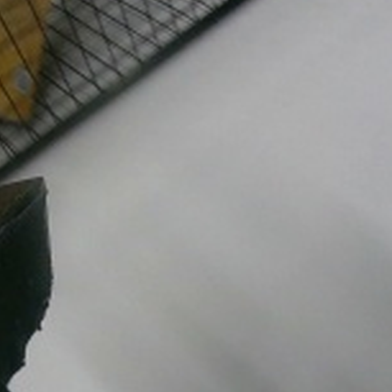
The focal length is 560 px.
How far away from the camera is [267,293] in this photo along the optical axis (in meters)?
0.202

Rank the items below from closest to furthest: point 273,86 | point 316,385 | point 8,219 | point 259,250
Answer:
point 8,219
point 316,385
point 259,250
point 273,86

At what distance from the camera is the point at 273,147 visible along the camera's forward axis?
0.241 m

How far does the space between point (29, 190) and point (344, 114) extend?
0.185 m

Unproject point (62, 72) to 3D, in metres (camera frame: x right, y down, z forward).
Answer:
(-0.069, -0.064, 0.289)

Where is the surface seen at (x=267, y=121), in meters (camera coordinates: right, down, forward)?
(0.032, -0.034, 0.250)

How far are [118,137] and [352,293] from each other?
12.6cm

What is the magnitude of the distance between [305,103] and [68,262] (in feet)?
0.412

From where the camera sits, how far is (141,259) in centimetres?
21.8

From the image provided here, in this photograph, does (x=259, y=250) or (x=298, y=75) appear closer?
(x=259, y=250)

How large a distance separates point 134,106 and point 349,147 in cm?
10.3

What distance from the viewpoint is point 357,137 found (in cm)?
23.7

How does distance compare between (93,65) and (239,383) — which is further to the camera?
(93,65)

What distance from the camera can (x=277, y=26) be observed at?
28.6 centimetres

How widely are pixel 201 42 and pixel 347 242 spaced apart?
13.7cm

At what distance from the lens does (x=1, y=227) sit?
78 mm

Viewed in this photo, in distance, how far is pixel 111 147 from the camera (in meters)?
0.256

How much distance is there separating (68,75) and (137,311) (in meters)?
0.139

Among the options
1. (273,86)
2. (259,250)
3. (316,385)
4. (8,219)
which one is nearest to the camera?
(8,219)

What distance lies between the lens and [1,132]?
0.887 feet

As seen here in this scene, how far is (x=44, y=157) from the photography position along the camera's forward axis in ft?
0.845

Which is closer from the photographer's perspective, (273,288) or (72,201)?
(273,288)

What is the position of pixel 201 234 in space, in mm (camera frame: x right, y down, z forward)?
(2, 15, 221)
